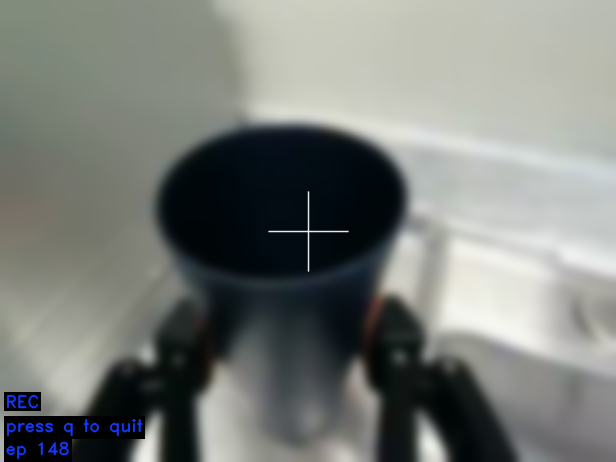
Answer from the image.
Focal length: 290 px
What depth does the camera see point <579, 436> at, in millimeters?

221 mm.

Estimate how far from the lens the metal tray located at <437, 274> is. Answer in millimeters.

272 mm.

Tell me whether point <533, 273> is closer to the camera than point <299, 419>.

No.

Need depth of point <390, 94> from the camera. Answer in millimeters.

303 mm.

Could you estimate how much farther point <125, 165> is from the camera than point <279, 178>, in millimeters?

72 mm.

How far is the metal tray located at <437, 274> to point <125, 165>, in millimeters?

269 mm.

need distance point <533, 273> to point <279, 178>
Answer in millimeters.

299 mm.

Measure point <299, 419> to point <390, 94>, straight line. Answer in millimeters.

295 mm.

